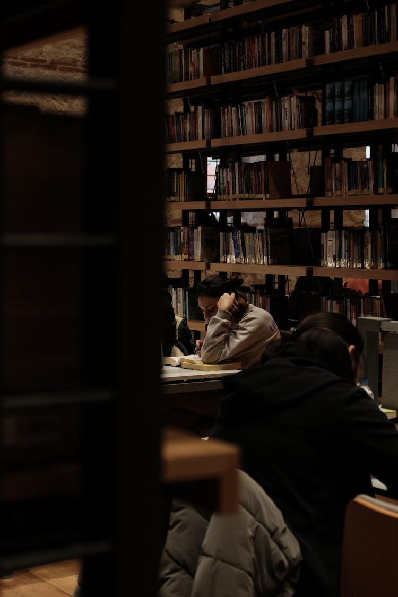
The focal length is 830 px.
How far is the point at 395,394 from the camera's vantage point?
3.18 m

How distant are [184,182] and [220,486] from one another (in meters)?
5.94

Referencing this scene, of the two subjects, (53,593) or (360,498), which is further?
(53,593)

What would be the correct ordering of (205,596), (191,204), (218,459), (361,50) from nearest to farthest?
1. (218,459)
2. (205,596)
3. (361,50)
4. (191,204)

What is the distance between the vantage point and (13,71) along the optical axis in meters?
7.05

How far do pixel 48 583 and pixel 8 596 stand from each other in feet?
0.64

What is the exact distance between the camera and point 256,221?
9.69 m

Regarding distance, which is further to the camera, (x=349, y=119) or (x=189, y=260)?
(x=189, y=260)

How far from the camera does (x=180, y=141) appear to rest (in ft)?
21.9

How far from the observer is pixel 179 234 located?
663 cm

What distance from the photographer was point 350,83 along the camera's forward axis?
5.27 meters

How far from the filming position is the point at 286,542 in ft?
6.16

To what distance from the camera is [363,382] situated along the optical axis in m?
3.50

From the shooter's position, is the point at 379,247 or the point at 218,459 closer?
the point at 218,459

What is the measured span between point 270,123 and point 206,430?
7.85 ft

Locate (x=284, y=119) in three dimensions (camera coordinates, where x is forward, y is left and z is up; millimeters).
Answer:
(5758, -594, 1247)

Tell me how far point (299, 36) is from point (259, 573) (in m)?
4.49

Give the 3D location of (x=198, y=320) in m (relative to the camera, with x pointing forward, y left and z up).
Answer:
(6.55, 0.01, -0.17)

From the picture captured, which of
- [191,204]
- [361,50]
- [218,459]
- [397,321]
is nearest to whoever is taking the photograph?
[218,459]

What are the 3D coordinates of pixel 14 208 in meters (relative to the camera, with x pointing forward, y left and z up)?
(0.76, 0.17, 0.08)

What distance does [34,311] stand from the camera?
0.78 meters

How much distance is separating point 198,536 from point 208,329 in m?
2.88

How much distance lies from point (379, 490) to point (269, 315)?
8.08 ft
